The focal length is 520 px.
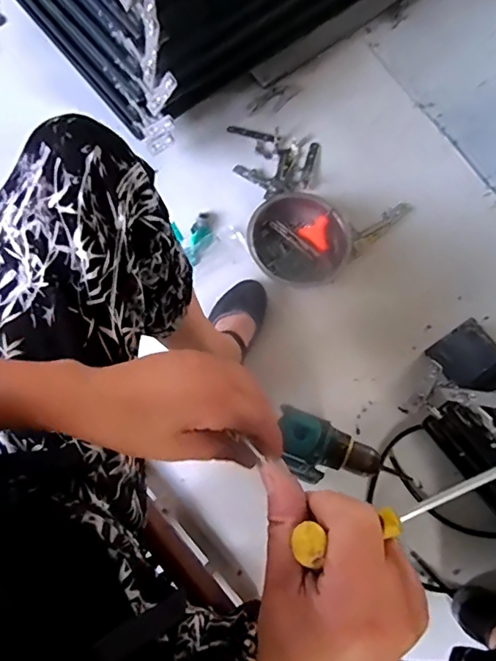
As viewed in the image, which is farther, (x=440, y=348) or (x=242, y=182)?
(x=242, y=182)

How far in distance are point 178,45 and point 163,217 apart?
1.332ft

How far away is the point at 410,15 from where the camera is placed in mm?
1176

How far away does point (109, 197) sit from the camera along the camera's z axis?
493 millimetres

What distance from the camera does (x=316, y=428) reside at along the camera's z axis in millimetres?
620

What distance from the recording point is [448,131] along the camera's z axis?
110.3 centimetres

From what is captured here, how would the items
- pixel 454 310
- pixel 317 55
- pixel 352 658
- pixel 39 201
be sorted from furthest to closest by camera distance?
pixel 317 55 → pixel 454 310 → pixel 39 201 → pixel 352 658

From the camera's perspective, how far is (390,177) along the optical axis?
1035mm

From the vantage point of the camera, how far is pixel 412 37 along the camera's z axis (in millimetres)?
1155

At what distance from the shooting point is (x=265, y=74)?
106.2 cm

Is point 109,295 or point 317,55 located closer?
point 109,295

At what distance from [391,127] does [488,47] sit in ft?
1.007

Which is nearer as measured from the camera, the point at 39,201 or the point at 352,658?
the point at 352,658

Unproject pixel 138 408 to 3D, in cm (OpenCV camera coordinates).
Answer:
(-6.9, 4.9, 32.5)

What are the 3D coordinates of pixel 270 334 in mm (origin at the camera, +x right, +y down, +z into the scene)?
(40, 8, 939)

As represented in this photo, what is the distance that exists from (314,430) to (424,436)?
1.309 ft

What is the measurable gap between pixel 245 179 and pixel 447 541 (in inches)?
29.33

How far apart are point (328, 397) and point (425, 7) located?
0.879 m

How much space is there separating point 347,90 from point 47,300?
2.855ft

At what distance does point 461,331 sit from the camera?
871 mm

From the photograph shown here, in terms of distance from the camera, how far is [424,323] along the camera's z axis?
97.8 centimetres

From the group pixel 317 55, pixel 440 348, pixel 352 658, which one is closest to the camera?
pixel 352 658

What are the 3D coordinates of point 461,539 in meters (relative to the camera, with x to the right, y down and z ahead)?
(0.359, 0.353, 0.878)
